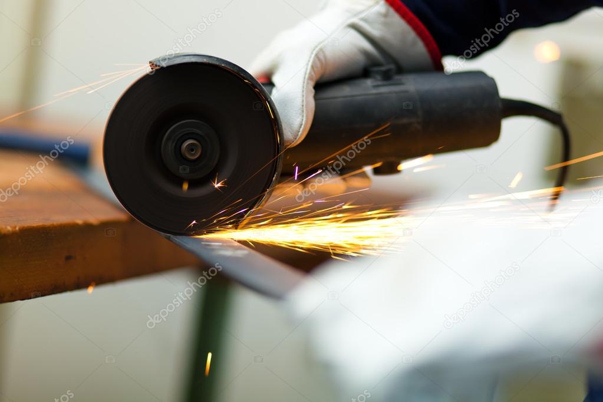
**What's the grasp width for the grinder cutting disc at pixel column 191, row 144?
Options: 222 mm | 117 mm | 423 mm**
117 mm

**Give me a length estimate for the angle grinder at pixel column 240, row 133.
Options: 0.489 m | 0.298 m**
0.298 m

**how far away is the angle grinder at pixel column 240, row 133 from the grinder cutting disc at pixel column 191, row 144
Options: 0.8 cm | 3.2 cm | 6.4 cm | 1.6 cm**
3.2 cm

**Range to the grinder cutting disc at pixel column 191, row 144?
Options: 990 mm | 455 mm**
455 mm

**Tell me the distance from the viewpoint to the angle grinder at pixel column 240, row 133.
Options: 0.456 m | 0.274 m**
0.456 m

